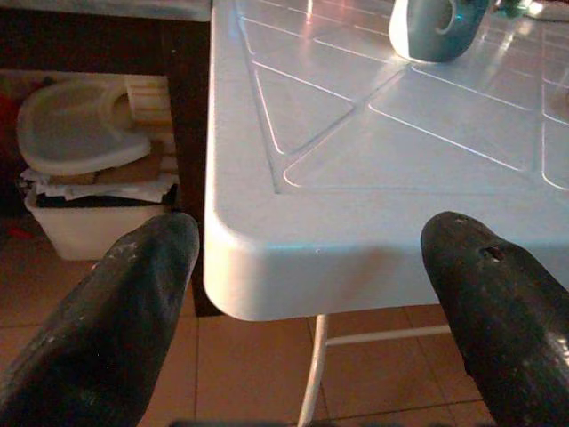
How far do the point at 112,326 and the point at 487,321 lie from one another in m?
0.070

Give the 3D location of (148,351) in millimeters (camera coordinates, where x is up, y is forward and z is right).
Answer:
(-27, 71, -28)

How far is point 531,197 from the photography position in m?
0.176

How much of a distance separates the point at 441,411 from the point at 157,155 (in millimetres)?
894

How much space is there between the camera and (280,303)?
5.52 inches

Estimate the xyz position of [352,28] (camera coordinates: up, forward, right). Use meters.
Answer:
(0.211, 0.403, 0.071)

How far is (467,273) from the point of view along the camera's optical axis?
79 millimetres

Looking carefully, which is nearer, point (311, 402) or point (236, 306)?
point (236, 306)

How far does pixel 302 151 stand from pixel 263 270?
7.5cm

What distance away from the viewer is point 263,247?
5.09 inches

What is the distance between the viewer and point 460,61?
350mm

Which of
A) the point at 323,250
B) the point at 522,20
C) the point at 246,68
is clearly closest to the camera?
the point at 323,250

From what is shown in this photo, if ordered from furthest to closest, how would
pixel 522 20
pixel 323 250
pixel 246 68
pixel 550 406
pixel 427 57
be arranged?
1. pixel 522 20
2. pixel 427 57
3. pixel 246 68
4. pixel 323 250
5. pixel 550 406

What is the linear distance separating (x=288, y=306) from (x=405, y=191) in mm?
75

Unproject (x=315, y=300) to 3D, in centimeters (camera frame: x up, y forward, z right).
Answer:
(-3.2, 13.9, 1.0)

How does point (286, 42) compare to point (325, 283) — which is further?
point (286, 42)

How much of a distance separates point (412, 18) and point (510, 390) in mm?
323

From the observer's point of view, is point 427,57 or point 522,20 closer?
point 427,57

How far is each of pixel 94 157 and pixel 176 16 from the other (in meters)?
0.534

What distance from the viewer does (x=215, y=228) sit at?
134mm

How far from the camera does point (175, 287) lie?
0.084 m

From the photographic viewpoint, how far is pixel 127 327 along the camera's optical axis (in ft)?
0.214

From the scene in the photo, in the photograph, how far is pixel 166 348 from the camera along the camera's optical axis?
8.0 cm
